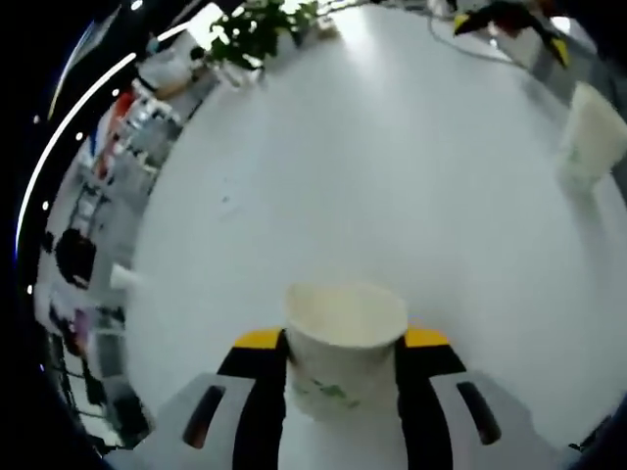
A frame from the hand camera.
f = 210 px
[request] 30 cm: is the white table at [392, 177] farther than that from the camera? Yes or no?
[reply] no
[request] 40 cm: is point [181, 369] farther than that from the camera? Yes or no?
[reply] no
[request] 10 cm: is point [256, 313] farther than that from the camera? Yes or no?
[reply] yes
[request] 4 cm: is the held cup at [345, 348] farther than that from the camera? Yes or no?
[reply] yes
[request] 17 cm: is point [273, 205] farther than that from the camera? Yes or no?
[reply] yes
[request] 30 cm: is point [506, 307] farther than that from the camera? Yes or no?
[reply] no
